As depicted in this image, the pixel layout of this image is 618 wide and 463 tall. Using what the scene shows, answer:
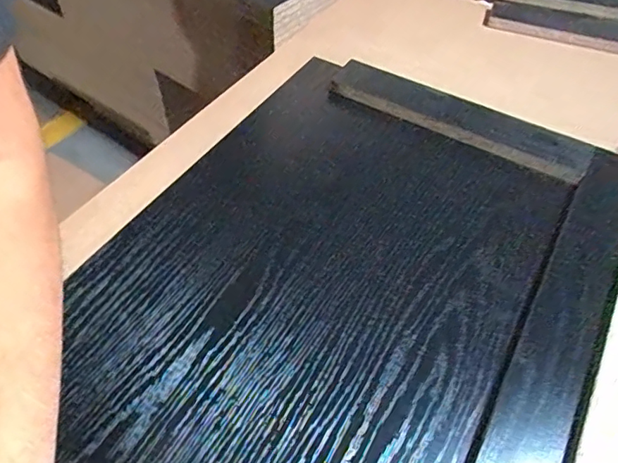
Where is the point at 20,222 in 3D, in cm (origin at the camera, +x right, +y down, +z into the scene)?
(-13.0, -0.4, 24.1)

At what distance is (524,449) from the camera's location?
13.87 inches

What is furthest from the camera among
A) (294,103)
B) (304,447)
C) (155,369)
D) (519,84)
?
(519,84)

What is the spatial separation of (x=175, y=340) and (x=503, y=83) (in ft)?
2.096

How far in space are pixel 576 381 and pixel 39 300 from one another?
0.349 meters

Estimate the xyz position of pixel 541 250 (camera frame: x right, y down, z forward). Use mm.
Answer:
(201, 17, 462)

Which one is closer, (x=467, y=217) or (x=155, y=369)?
(x=155, y=369)

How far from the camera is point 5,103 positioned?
0.231m

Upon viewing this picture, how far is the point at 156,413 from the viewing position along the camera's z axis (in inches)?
15.16

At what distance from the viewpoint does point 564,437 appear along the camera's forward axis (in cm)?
35.1

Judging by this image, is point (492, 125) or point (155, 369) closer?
point (155, 369)

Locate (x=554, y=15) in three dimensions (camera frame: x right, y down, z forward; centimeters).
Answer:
(31.1, -27.4, 67.8)

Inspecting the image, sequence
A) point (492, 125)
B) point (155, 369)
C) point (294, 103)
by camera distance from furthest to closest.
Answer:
point (294, 103), point (492, 125), point (155, 369)

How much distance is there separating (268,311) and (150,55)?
113.5 cm

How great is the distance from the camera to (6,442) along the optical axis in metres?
0.245

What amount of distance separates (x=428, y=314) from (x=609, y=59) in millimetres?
445

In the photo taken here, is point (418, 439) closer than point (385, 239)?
Yes

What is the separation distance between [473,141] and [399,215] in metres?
0.122

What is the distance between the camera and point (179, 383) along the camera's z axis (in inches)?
15.76

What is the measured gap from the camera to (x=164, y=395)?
0.394 metres

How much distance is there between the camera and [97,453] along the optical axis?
367mm

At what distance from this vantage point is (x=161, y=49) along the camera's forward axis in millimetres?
1349

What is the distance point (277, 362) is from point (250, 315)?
52 millimetres
